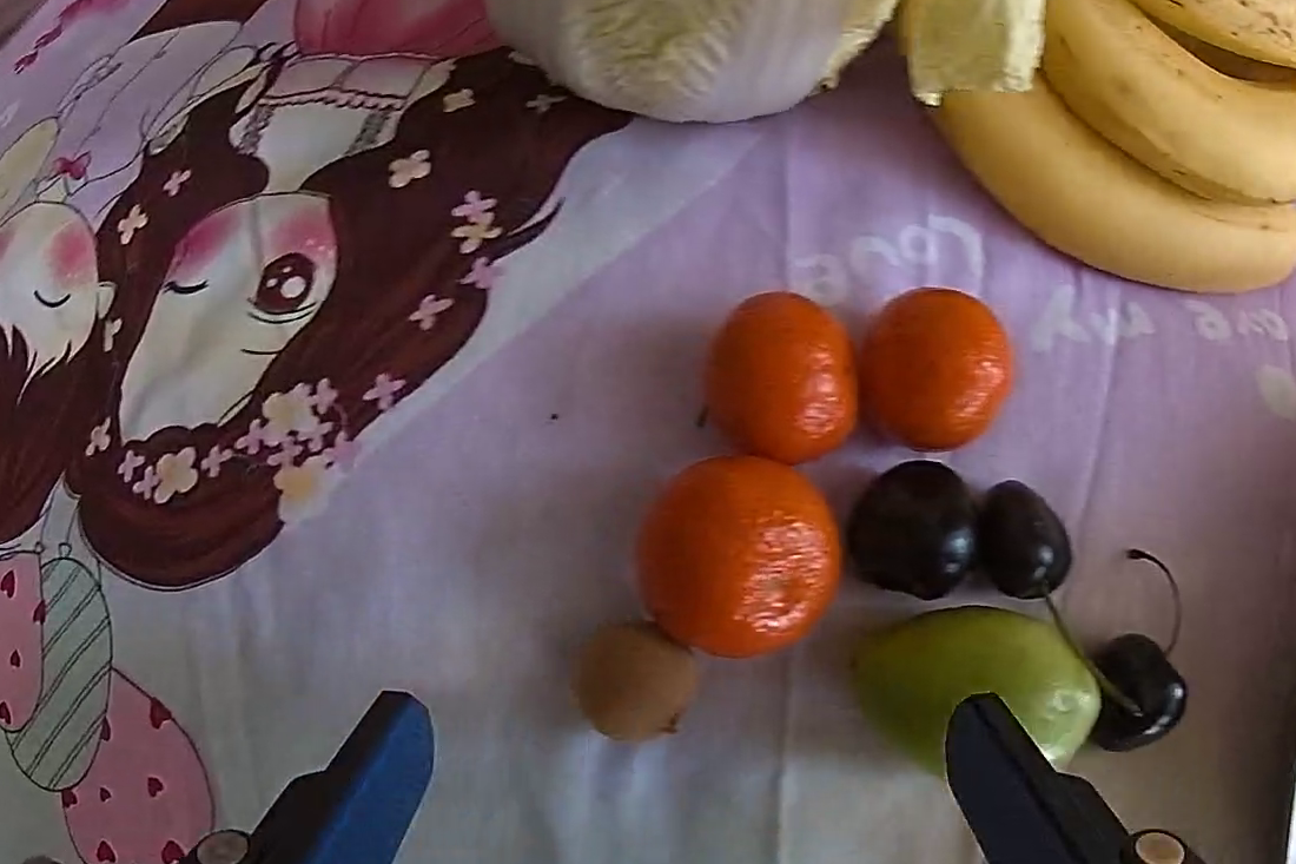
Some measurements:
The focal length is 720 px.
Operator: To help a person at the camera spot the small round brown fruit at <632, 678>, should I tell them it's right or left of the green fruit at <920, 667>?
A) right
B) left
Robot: B
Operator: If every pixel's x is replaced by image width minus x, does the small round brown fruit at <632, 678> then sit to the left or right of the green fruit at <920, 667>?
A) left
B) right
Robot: B
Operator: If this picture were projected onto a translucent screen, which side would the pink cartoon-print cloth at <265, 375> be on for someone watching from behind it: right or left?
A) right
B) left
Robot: A
